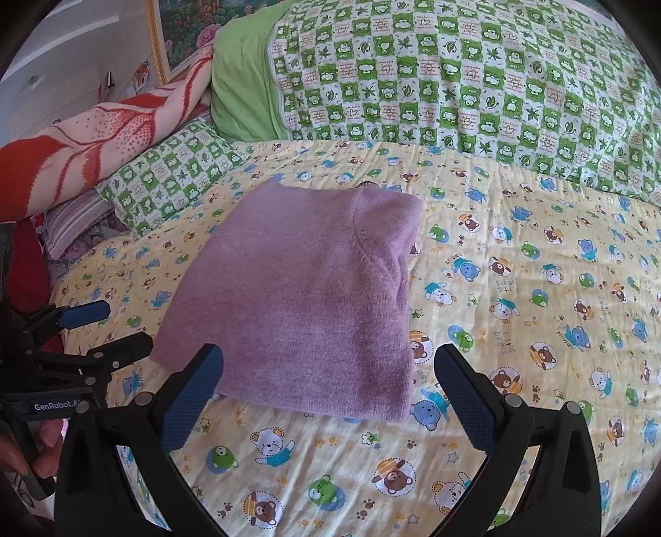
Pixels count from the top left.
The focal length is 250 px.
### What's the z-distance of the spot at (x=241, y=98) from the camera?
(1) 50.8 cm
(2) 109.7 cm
(1)

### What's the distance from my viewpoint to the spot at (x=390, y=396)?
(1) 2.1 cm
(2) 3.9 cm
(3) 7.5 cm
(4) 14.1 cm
(4)

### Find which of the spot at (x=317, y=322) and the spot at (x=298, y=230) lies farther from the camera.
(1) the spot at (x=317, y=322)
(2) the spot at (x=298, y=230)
(2)

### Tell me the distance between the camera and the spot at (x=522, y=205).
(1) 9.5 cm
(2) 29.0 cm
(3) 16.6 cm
(2)

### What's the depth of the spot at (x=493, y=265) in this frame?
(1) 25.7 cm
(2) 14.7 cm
(1)

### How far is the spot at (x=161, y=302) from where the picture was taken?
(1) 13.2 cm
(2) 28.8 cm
(2)

